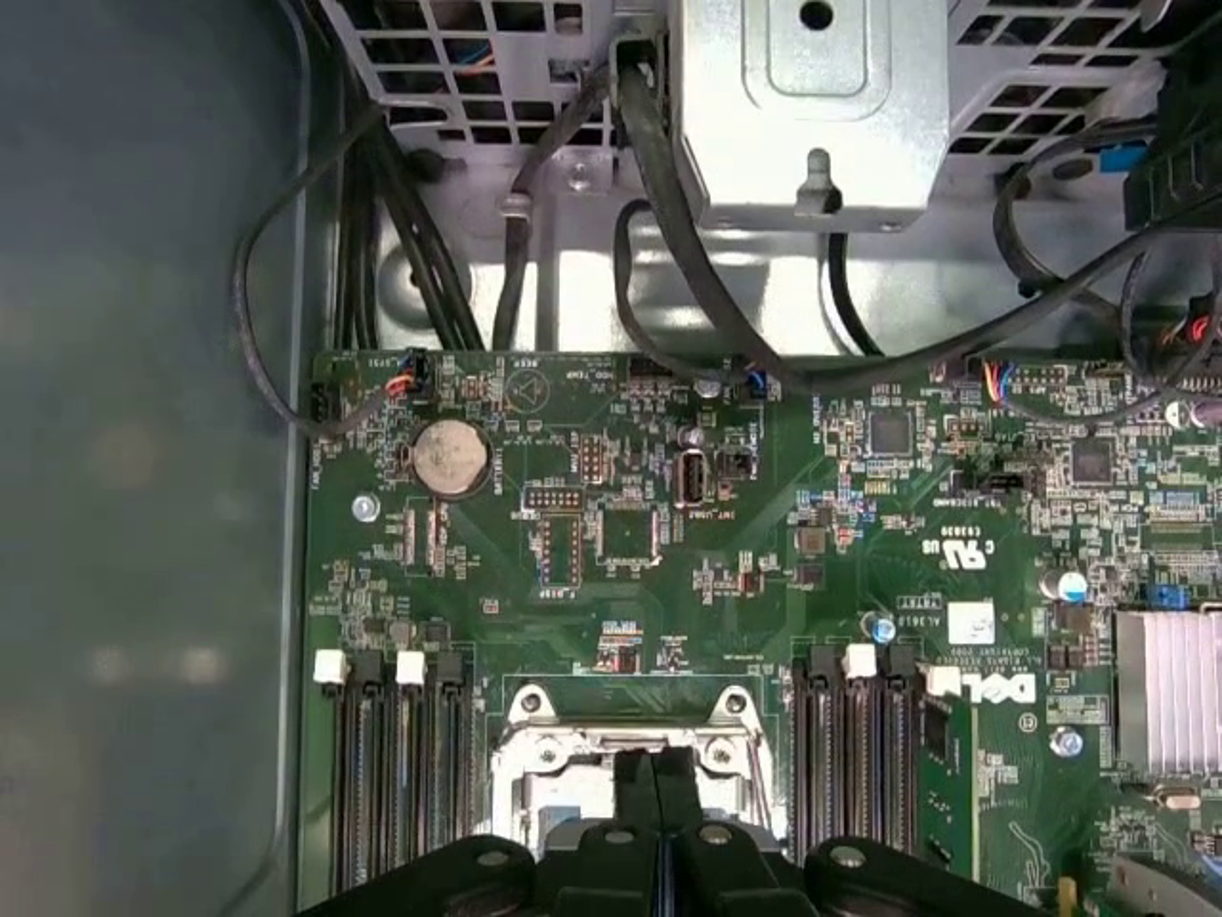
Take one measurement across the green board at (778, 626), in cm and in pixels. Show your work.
Actual size ≈ 22.7 cm
Opposite edges: (306, 598), (1114, 647)
Size in the image = √((1114 - 306)² + (647 - 598)²) = 809 px
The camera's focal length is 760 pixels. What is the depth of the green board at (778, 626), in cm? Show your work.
Depth = focal length · actual size / size in the image = 760 · 22.7 / 809 = 21.3 cm
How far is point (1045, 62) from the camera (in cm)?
17.9
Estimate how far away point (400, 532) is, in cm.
21.0
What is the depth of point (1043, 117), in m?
0.204
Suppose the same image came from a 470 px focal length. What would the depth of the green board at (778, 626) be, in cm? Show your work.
Depth = focal length · actual size / size in the image = 470 · 22.7 / 809 = 13.2 cm
